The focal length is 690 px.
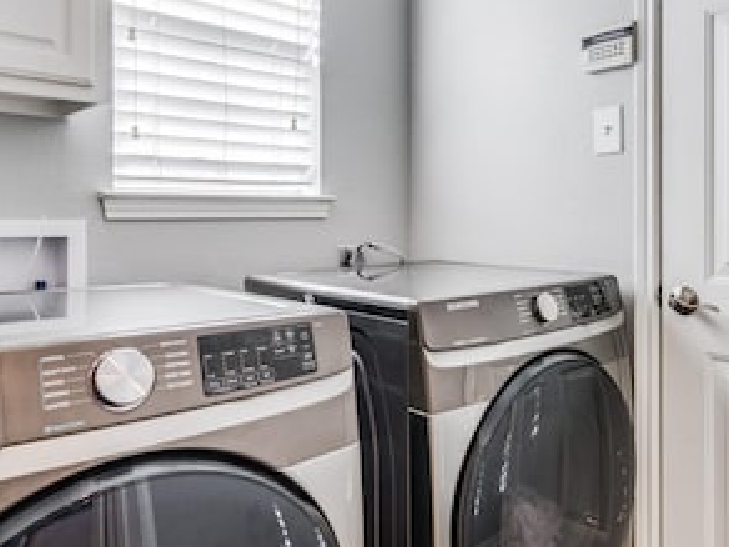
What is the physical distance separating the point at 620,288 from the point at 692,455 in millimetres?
442

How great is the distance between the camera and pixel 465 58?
7.20ft

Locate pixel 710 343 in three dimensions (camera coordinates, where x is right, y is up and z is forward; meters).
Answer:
(0.84, -0.17, 1.60)

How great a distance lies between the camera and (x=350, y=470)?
1146 mm

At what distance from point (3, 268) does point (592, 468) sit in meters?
1.42

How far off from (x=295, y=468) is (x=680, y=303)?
106 cm

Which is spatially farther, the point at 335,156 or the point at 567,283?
the point at 335,156

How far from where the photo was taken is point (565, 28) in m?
1.88

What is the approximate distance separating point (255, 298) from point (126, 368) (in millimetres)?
514

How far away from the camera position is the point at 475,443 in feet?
4.39

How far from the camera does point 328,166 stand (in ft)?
7.30

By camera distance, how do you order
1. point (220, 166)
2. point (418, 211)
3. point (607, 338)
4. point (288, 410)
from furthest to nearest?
point (418, 211) → point (220, 166) → point (607, 338) → point (288, 410)

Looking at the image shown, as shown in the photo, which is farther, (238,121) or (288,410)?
(238,121)

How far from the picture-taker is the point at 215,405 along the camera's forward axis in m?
0.99

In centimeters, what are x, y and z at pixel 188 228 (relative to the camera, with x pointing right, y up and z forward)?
(-47, 13, 194)

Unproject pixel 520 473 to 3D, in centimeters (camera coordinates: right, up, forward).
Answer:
(32, -40, 142)

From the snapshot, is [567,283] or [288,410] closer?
[288,410]

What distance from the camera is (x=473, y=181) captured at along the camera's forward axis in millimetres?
2197

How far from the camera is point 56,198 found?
174 centimetres

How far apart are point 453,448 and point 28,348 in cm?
75

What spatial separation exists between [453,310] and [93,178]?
1000 mm

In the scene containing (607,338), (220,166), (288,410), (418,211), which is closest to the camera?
(288,410)

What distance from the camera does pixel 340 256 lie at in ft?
7.46
